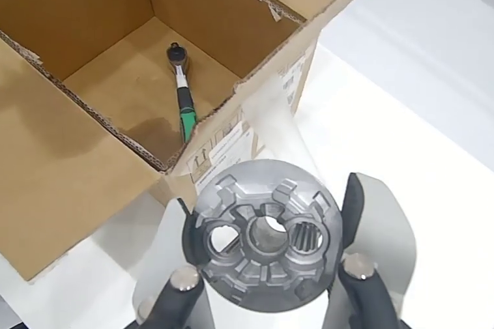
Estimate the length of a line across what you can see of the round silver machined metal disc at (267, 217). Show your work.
Actual size ≈ 5.4 cm
Edge pixels: (267, 159), (267, 311)
Apparent size = 311 - 159 = 152 px
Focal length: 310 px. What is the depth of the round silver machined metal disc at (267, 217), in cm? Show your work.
Depth = focal length × actual size / apparent size = 310 × 5.4 / 152 = 11.0 cm
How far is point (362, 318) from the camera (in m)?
0.073
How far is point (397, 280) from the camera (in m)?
0.087
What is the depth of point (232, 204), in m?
0.106
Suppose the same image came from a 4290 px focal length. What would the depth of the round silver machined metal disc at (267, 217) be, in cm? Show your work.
Depth = focal length × actual size / apparent size = 4290 × 5.4 / 152 = 152.4 cm
